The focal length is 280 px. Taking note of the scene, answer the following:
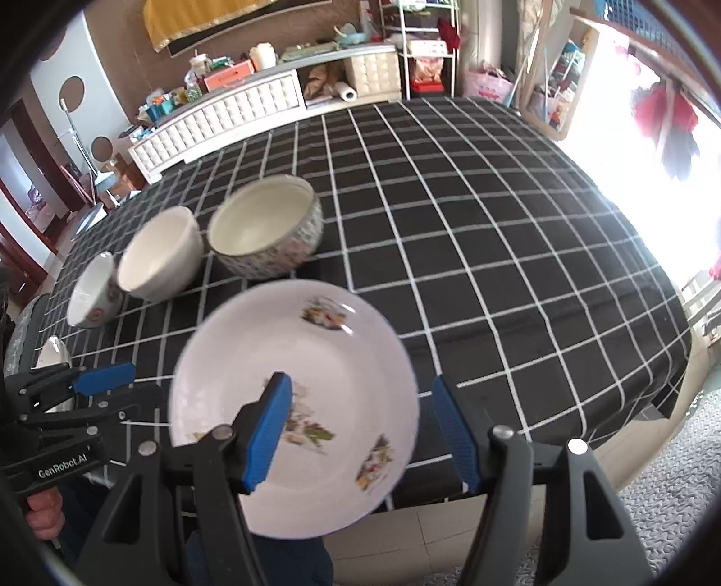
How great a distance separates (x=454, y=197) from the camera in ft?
0.884

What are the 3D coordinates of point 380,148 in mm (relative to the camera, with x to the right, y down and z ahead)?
(26, -218, 336)

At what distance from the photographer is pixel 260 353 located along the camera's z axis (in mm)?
199

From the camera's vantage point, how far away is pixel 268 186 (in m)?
0.241

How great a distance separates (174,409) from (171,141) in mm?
1763

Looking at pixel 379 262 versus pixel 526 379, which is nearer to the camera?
pixel 526 379

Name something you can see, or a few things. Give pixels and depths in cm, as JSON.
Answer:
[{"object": "white sideboard", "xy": [235, 107], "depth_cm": 112.9}]

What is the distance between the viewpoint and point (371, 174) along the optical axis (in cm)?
30.5

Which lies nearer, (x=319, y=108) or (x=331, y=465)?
(x=331, y=465)

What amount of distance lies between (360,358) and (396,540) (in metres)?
0.621

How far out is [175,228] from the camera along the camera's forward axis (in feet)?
0.827

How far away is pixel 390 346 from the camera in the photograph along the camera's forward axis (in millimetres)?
165

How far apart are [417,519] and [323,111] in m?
1.876

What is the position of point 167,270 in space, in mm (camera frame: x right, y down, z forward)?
(-176, -32, 205)

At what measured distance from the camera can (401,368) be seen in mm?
156

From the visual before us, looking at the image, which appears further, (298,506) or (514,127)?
(514,127)

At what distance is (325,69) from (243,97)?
0.557 metres

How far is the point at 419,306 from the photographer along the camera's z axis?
8.34 inches
